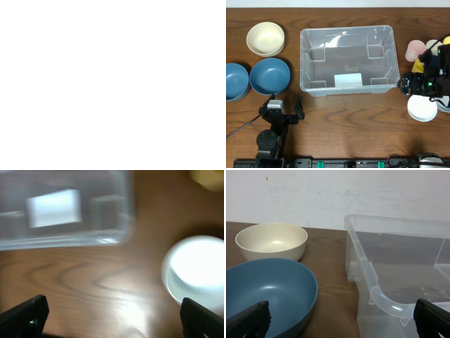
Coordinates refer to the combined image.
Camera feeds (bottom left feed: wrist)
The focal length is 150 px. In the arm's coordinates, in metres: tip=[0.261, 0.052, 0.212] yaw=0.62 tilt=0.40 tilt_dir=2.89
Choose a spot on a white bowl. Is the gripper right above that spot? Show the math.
White bowl: pixel (207, 272)
Going straight down, the gripper lands at: (141, 257)
Error right in the image ≈ 0.121 m
Error up in the image ≈ -0.022 m
Image right, in the arm's axes = (cos(yaw), sin(yaw)) = (cos(0.62), sin(0.62)) = (0.814, 0.581)
Image up, in the arm's axes = (-sin(yaw), cos(yaw)) = (-0.581, 0.814)
Move = error right × image right + error up × image up = 0.121 × (0.814, 0.581) + (-0.022) × (-0.581, 0.814) = (0.111, 0.052) m
Target = tip + move = (0.261, 0.052) + (0.111, 0.052) = (0.372, 0.104) m
Length of the move = √(0.111² + 0.052²) = 0.123 m
Lined up (within 0.02 m)? 0.123 ≥ 0.02, so no
